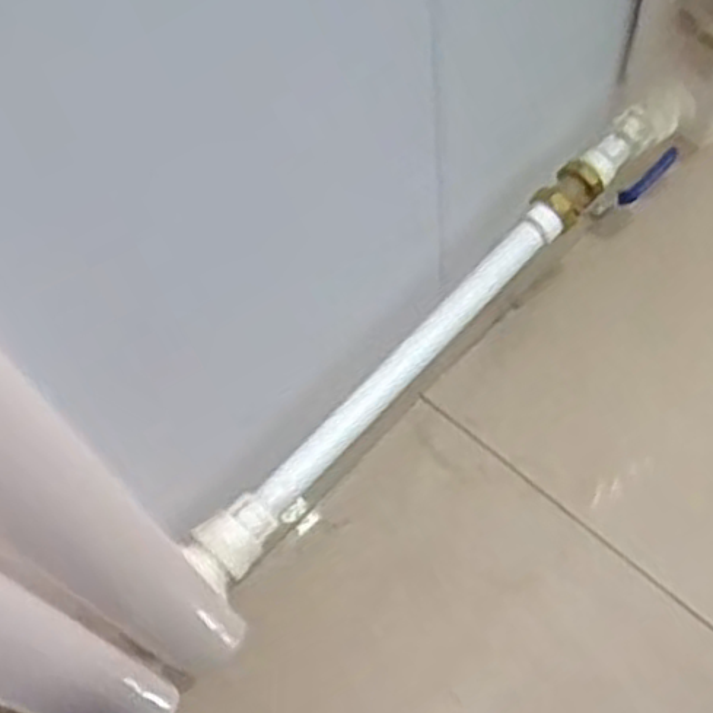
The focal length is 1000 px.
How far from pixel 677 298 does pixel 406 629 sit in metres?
0.406

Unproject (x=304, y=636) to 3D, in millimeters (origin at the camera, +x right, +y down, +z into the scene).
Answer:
(-43, 228, 815)

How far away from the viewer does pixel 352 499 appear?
2.833ft

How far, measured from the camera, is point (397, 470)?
878 mm

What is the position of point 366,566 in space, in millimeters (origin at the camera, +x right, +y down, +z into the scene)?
(9, 176, 837)

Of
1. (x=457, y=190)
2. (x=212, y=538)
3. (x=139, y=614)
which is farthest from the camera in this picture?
(x=457, y=190)

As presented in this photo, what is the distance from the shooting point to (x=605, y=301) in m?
0.946

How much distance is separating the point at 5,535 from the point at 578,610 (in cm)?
53.7

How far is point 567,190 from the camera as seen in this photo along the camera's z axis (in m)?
0.738

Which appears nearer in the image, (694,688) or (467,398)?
(694,688)

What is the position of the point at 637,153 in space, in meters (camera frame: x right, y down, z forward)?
(0.216, -0.155, 0.764)

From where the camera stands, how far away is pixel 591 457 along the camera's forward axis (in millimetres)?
882

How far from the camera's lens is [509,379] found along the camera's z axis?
91.5 centimetres

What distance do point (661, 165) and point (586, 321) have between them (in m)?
0.228

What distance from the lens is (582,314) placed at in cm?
94.2

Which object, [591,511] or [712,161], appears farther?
[712,161]

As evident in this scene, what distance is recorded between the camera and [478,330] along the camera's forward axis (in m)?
0.933

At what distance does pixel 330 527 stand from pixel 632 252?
0.393 meters

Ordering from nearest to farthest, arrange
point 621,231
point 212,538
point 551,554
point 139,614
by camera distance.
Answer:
1. point 139,614
2. point 212,538
3. point 551,554
4. point 621,231

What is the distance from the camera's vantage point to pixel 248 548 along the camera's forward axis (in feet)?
2.113

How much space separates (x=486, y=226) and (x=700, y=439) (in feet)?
0.942

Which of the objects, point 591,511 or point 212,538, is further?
point 591,511

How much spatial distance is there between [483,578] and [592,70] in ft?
1.364
